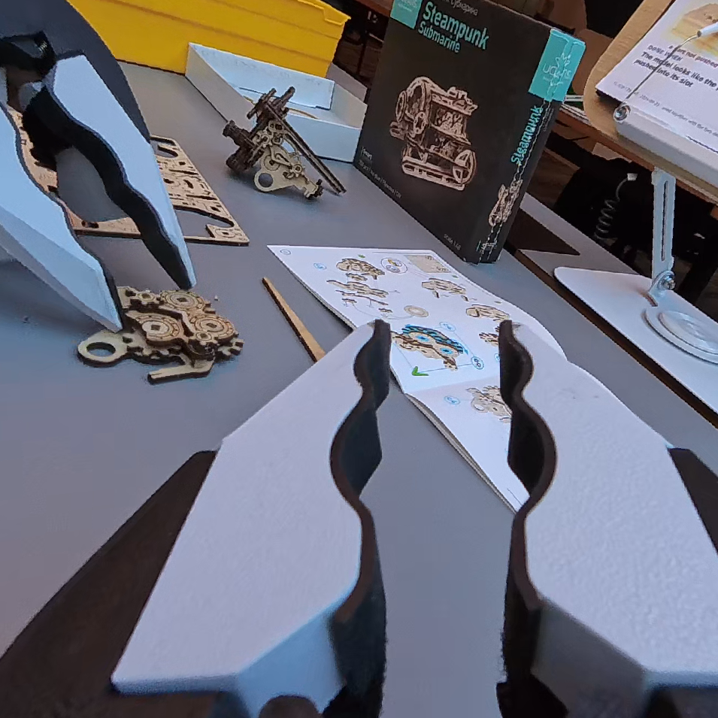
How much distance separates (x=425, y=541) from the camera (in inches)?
8.82

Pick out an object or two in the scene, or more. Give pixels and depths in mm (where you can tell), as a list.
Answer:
- booklet [396, 289]: 391 mm
- white tray [267, 77]
- dark kit box [458, 117]: 469 mm
- partly built model [279, 149]: 463 mm

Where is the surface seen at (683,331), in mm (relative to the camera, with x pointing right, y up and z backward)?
(269, 21, -462)

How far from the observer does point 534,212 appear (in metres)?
0.680

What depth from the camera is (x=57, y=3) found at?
278 millimetres

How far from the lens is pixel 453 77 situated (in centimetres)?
46.8

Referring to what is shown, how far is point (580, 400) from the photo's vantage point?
3.92 inches

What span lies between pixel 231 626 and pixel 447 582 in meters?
0.156

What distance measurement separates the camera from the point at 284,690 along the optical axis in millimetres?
67

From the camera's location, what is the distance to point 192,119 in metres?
0.563

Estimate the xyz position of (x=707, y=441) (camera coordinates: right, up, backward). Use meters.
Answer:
(0.219, -0.052, -0.346)

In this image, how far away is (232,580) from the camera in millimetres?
76
